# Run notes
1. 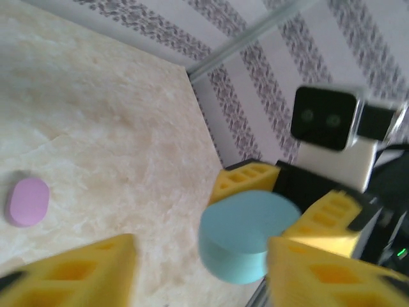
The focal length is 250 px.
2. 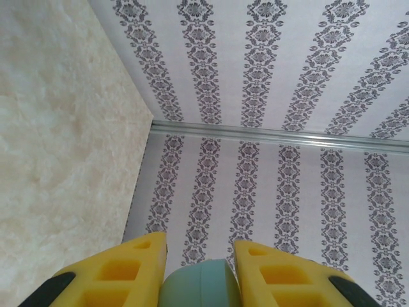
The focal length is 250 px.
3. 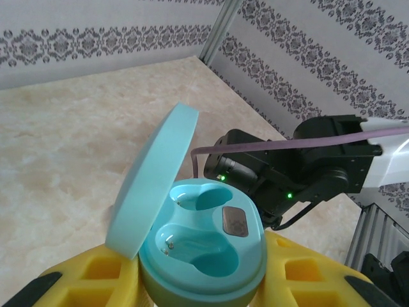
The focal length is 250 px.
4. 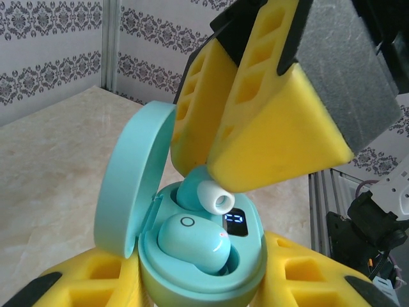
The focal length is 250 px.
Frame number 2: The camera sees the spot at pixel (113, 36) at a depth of 22.5 inches.
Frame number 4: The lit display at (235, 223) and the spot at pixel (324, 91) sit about 2.1 inches from each other.
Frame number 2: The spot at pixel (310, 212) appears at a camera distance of 30.0 inches.
